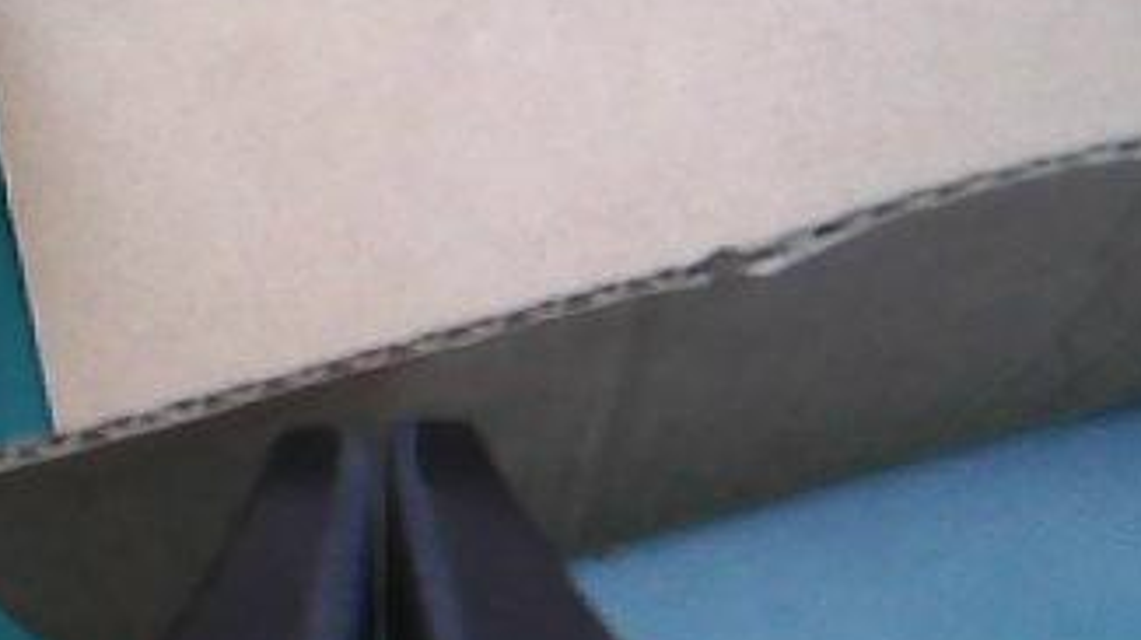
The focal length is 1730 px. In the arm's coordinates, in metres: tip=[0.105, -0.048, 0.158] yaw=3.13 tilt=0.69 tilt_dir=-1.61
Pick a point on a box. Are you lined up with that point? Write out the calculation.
Box: pixel (659, 82)
Going straight down, the gripper lands at: (370, 613)
Error right in the image ≈ 0.040 m
Error up in the image ≈ 0.066 m
Image right, in the arm's axes = (cos(yaw), sin(yaw)) = (cos(3.13), sin(3.13)) = (-1.000, 0.012)
Image up, in the arm's axes = (-sin(yaw), cos(yaw)) = (-0.012, -1.000)
Move = error right * image right + error up * image up = 0.040 * (-1.000, 0.012) + 0.066 * (-0.012, -1.000) = (-0.041, -0.066) m
New position = tip + move = (0.105, -0.048) + (-0.041, -0.066) = (0.064, -0.114) m
Distance to move = sqrt((-0.041)^2 + (-0.066)^2) = 0.078 m
Lined up (within 0.02 m)? 0.078 >= 0.02, so no
